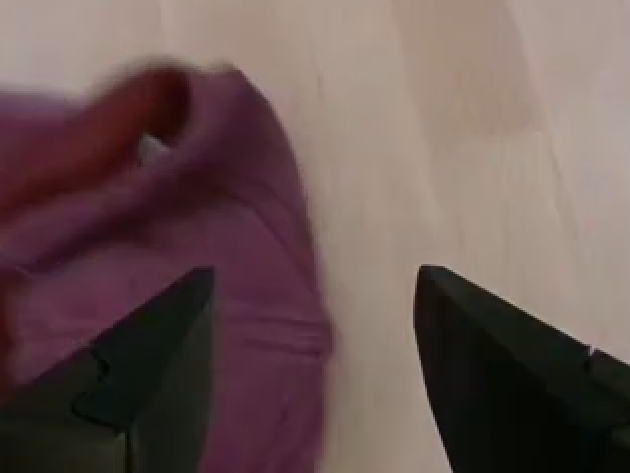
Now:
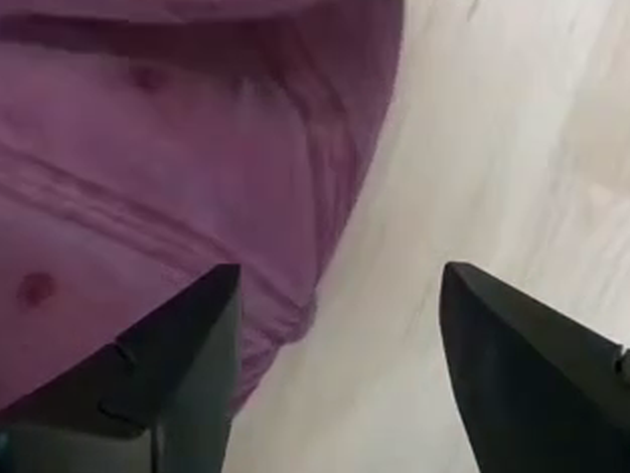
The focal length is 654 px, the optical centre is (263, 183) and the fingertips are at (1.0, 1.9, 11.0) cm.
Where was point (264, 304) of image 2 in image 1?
[289, 331]
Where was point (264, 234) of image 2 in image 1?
[270, 291]
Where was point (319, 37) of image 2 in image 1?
[230, 155]
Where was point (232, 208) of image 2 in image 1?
[241, 286]
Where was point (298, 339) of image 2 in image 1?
[334, 350]
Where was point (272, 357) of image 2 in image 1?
[323, 369]
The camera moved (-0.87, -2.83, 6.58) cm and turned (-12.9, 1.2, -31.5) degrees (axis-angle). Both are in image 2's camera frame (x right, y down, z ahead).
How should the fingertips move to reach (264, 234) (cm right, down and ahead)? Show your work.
Match in image 1: (270, 291)
Lens distortion: small
With the camera's turn undone = (270, 291) rotated by (12.9, -1.2, 31.5) degrees = (239, 134)
Parallax in y = 134 - 234 = -100 px
Pixels from centre = 134 - 183 = -49 px
Depth = (focal length * move down - pixels from centre * move ahead) / parallax = (654 * (-2.83) - (-49) * 6.58) / (-100) = (-1850.82 - (-322.42)) / (-100) = -1528.4 / (-100) = 15.3 cm
Right of the camera = (x - centre x) * depth / focal length = (264 - 263) * 15.3 / 654 = 0.0 cm
Down from the camera = (y - centre y) * depth / focal length = (234 - 183) * 15.3 / 654 = 1.2 cm
From the fingertips = (right, down, depth) - fingertips = (0.0, 1.2, 15.3) - (1.0, 1.9, 11.0) = (-1.0, -0.7, 4.3) cm
Would the fingertips close on that exact spot? no
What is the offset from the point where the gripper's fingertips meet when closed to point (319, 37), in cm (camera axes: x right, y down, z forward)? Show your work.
Match in image 1: (230, 155)
Lens distortion: small
With the camera's turn undone = (230, 155) rotated by (12.9, -1.2, 31.5) degrees = (276, -7)
Parallax in y = -7 - 37 = -44 px
Pixels from centre = -7 - 183 = -190 px
Depth = (focal length * move down - pixels from centre * move ahead) / parallax = (654 * (-2.83) - (-190) * 6.58) / (-44) = (-1850.82 - (-1250.2)) / (-44) = -600.62 / (-44) = 13.7 cm
Right of the camera = (x - centre x) * depth / focal length = (319 - 263) * 13.7 / 654 = 1.2 cm
Down from the camera = (y - centre y) * depth / focal length = (37 - 183) * 13.7 / 654 = -3.1 cm
From the fingertips = (right, down, depth) - fingertips = (1.2, -3.1, 13.7) - (1.0, 1.9, 11.0) = (0.2, -5.0, 2.7) cm
Would the fingertips close on that exact spot? no
